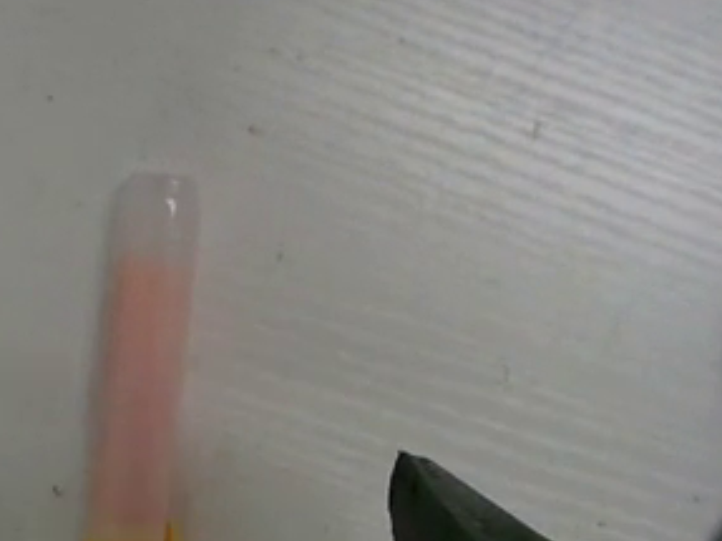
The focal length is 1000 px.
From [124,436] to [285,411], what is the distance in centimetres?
3.6

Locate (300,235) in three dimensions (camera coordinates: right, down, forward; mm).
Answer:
(-14, -7, 218)

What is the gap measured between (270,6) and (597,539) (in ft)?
0.444

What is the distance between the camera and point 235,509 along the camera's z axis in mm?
216

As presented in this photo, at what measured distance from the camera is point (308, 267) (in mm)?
218

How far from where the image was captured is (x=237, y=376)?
0.216 meters

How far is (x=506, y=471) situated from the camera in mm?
221

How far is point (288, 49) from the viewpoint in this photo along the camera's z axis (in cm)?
21.8

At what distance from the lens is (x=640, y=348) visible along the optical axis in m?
0.224

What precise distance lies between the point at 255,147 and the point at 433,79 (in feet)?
0.133

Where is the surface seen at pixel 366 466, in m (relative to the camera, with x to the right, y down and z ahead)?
(0.001, 0.043, 0.218)

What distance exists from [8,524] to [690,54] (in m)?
0.179

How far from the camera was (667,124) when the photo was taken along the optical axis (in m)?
0.225

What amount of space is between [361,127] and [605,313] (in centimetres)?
6.6

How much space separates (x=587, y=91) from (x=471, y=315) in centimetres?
5.3

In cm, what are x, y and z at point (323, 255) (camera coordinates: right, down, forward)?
(-0.9, -0.3, 21.8)

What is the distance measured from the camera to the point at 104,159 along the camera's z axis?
21.5 cm

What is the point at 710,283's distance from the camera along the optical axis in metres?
0.225
